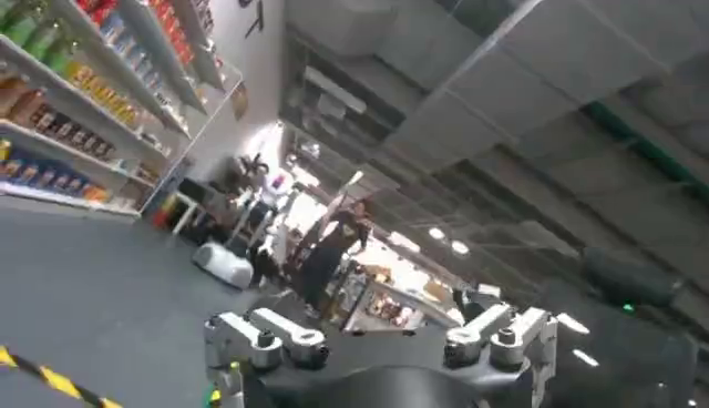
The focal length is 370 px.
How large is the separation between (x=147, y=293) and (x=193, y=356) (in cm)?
77.1

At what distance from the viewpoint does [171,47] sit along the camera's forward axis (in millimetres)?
2663

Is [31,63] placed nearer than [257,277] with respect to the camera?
Yes

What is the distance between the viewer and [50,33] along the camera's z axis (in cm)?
174.8

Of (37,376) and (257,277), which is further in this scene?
(257,277)

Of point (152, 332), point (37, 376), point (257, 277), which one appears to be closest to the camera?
point (37, 376)

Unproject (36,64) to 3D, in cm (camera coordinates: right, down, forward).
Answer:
(-152.5, -68.9, 171.5)

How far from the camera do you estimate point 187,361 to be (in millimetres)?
1630

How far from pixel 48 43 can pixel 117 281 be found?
1.284 meters

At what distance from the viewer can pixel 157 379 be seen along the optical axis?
52.65 inches

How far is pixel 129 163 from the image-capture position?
141.71 inches

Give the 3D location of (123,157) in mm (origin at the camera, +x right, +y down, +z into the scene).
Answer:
(-2265, -510, 3498)

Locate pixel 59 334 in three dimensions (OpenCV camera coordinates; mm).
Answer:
(-1036, 424, 1254)

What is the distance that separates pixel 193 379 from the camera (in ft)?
4.904

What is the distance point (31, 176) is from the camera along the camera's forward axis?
231.8 centimetres

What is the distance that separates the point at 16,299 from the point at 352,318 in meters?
2.854

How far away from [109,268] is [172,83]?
195.4 centimetres

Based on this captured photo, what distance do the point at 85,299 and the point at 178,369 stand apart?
565 millimetres

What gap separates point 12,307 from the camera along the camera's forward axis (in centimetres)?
124.7

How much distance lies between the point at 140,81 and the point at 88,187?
3.523 feet

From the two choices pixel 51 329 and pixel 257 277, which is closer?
pixel 51 329

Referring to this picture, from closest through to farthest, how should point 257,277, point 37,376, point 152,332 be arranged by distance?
point 37,376, point 152,332, point 257,277

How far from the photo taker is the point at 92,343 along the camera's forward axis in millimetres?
1322
